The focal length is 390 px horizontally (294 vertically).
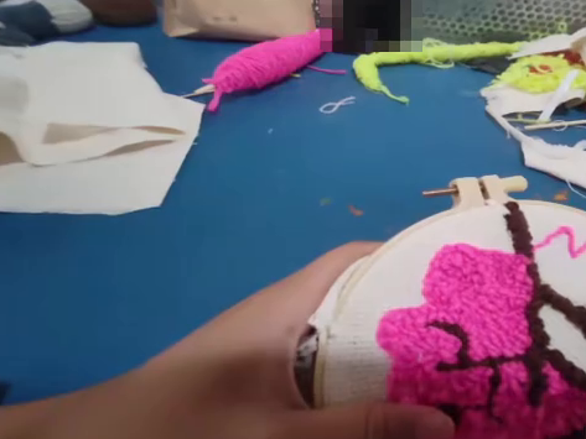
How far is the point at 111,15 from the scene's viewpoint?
43.9cm

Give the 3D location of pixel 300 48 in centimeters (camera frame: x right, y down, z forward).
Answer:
(0.7, -20.8, 35.2)

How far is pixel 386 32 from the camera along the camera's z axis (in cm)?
37.7

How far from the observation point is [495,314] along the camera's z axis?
0.442 ft

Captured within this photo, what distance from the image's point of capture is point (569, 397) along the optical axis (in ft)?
0.418

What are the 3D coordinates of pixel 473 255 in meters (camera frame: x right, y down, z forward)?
(0.067, 0.019, 0.137)

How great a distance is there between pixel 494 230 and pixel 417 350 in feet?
0.202

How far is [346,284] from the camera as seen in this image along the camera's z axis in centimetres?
13.9

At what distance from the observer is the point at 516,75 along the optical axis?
0.314 metres

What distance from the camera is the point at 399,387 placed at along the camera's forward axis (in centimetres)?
13.1

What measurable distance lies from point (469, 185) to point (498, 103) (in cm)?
23.6

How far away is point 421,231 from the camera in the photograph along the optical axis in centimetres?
14.2

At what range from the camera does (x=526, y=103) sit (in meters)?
0.303

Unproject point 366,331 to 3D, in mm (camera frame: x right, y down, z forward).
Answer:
(26, 48, 135)

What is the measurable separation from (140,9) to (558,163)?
18.42 inches
